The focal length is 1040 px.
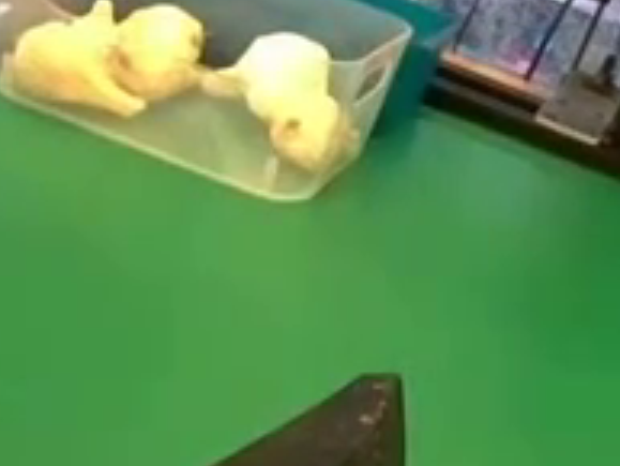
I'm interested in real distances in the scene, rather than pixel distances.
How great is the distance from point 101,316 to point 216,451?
8.7 cm

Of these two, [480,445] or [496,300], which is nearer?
[480,445]

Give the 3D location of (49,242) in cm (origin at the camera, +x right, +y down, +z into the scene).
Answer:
(-10.3, 0.4, 46.5)

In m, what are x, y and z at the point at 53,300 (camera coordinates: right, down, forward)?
(-0.094, 0.026, 0.428)

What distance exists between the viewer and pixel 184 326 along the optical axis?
0.43 metres

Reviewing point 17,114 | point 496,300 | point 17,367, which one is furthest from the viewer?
point 17,114

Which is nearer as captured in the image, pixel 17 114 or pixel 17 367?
pixel 17 367

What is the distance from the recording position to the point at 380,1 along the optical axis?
734 mm

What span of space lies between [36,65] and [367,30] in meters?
0.18

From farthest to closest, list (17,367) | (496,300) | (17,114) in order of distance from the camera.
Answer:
(17,114)
(496,300)
(17,367)

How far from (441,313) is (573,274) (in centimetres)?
11.2

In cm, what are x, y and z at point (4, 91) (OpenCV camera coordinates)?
(-15.2, -7.3, 58.8)

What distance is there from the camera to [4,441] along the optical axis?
1.155ft

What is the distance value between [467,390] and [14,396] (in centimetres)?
17.3

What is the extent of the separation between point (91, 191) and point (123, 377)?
0.478 feet

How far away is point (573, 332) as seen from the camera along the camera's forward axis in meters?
0.50

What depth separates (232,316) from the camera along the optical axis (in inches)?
17.63

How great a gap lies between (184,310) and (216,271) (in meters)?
0.04

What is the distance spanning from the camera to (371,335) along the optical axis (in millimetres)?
459

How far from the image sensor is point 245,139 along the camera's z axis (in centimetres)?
54.8

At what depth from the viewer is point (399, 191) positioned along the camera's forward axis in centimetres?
61.0

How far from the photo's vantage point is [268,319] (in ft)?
1.48

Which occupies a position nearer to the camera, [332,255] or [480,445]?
[480,445]
